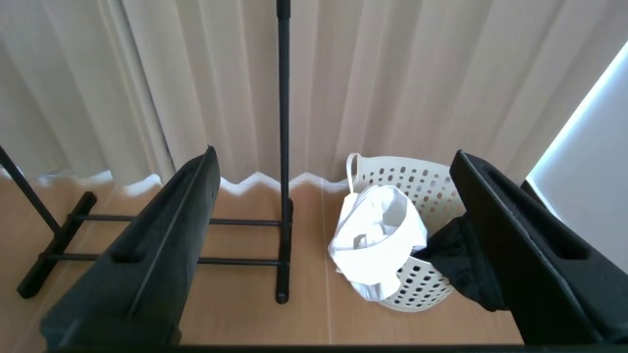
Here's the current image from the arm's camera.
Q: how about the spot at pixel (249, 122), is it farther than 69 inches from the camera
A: No.
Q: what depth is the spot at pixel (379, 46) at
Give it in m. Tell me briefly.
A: From the lens, the spot at pixel (379, 46) is about 0.977 meters away.
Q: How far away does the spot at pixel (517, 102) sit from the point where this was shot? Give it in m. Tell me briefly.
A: The spot at pixel (517, 102) lies at roughly 1.119 meters from the camera.
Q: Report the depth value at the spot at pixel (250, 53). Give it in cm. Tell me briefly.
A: Seen from the camera, the spot at pixel (250, 53) lies at a depth of 100.6 centimeters.
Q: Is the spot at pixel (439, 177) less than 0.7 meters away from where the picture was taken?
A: No.
